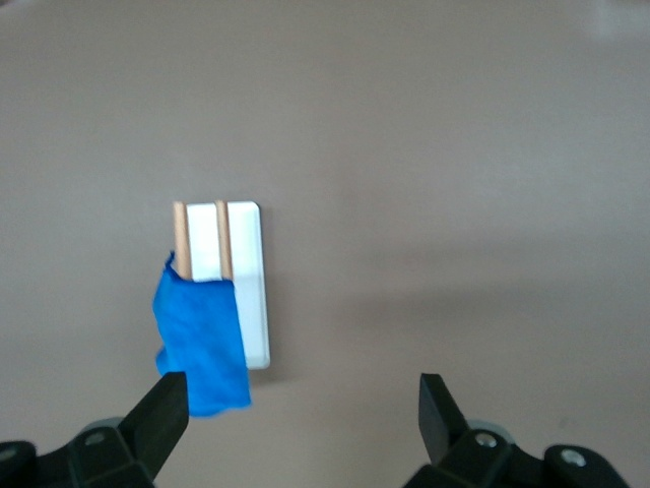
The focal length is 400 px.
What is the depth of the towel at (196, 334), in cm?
45.5
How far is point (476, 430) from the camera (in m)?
0.11
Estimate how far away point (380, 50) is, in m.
0.57
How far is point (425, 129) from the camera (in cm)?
57.5
